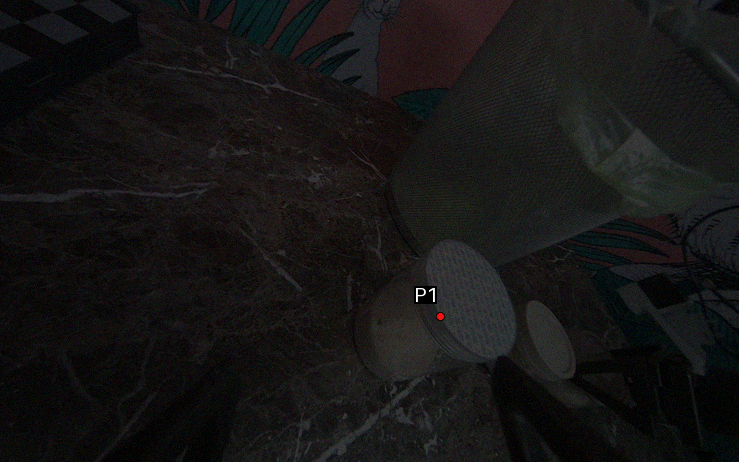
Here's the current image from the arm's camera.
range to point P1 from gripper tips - 8 cm
